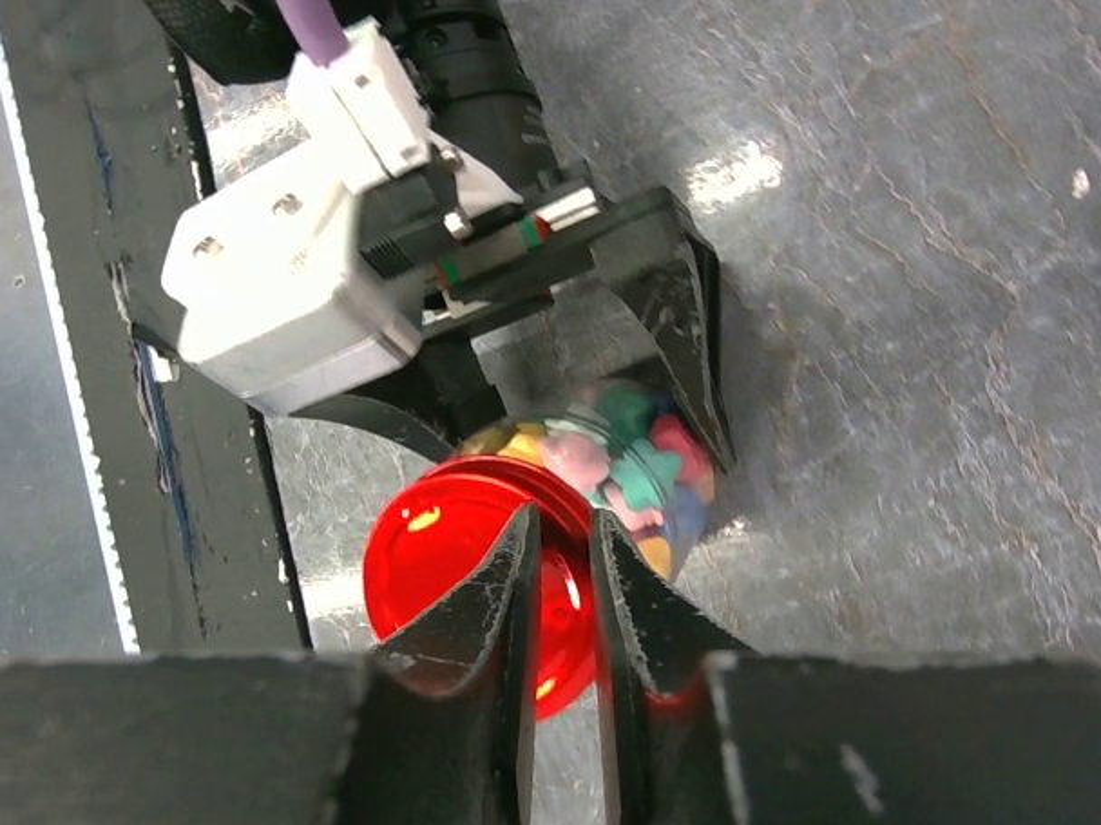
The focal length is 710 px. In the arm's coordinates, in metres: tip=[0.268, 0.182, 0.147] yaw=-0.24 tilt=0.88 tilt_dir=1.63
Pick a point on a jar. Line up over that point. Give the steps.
Jar: at (612, 447)
Where the gripper would land: (655, 491)
Offset right in the image ≈ -0.014 m
Offset up in the image ≈ 0.013 m
Image right, in the arm's axes = (cos(yaw), sin(yaw)) = (cos(-0.24), sin(-0.24)) = (0.971, -0.238)
Image up, in the arm's axes = (-sin(yaw), cos(yaw)) = (0.238, 0.971)
Move = offset right * image right + offset up * image up = -0.014 * (0.971, -0.238) + 0.013 * (0.238, 0.971) = (-0.011, 0.016) m
Target = tip + move = (0.268, 0.182) + (-0.011, 0.016) = (0.257, 0.198) m
Length of the move = sqrt((-0.011)^2 + 0.016^2) = 0.019 m
Lined up to begin with (within 0.02 m)? 0.019 < 0.02, so yes
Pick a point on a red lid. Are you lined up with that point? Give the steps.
Red lid: at (431, 534)
Where the gripper would land: (655, 491)
Offset right in the image ≈ -0.036 m
Offset up in the image ≈ -0.003 m
Image right, in the arm's axes = (cos(yaw), sin(yaw)) = (cos(-0.24), sin(-0.24)) = (0.971, -0.238)
Image up, in the arm's axes = (-sin(yaw), cos(yaw)) = (0.238, 0.971)
Move = offset right * image right + offset up * image up = -0.036 * (0.971, -0.238) + (-0.003) * (0.238, 0.971) = (-0.036, 0.006) m
Target = tip + move = (0.268, 0.182) + (-0.036, 0.006) = (0.232, 0.188) m
Length of the move = sqrt((-0.036)^2 + 0.006^2) = 0.036 m
Lined up (within 0.02 m)? 0.036 >= 0.02, so no
